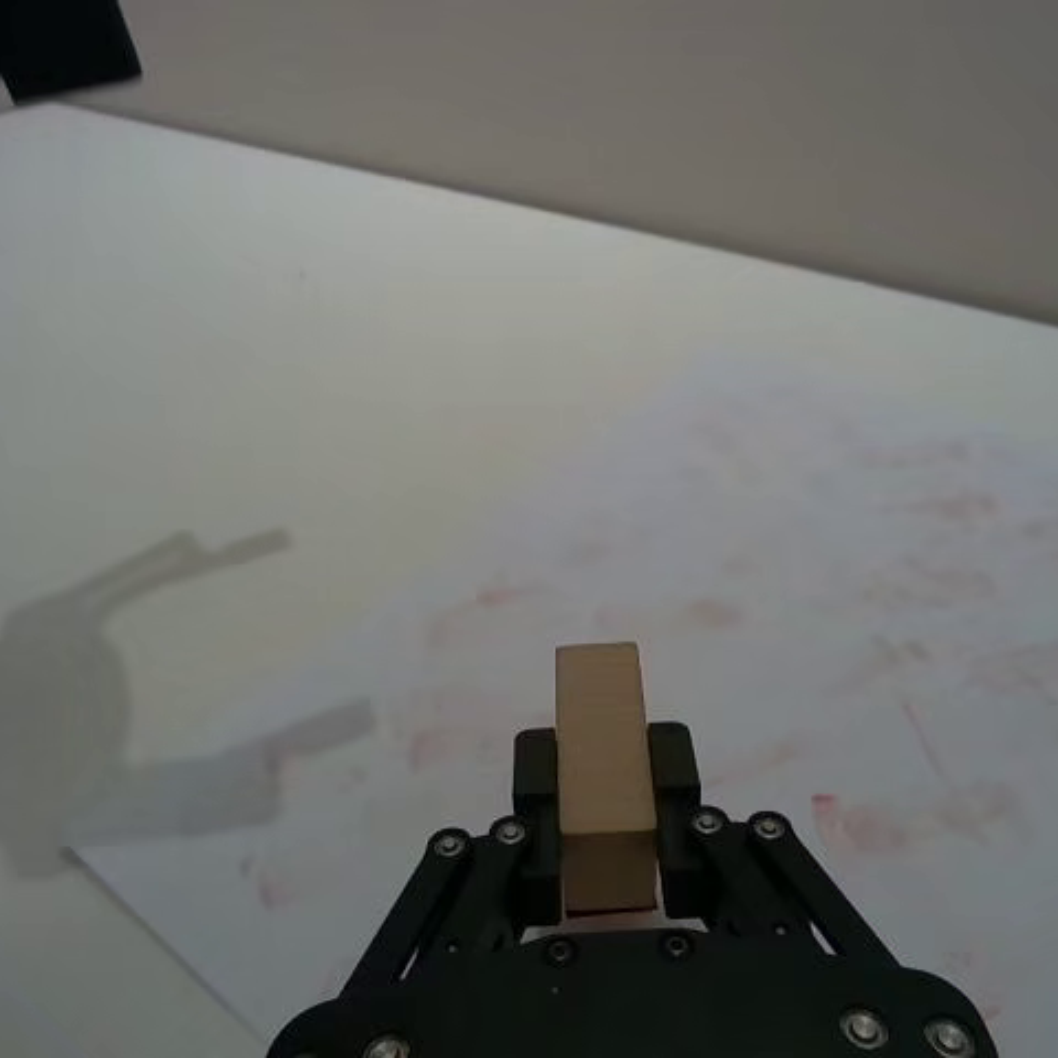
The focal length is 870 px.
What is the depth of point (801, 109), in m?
0.400
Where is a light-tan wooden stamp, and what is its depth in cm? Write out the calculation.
Pixel: (602, 750)
Endpoints: (598, 643), (612, 916)
Size in the image = sqrt((612 - 598)^2 + (916 - 643)^2) = 273 px
Real size ≈ 5.3 cm
Distance = focal length * real size / size in the image = 870 * 5.3 / 273 = 16.9 cm
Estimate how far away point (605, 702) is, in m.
0.175
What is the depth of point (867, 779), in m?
0.213
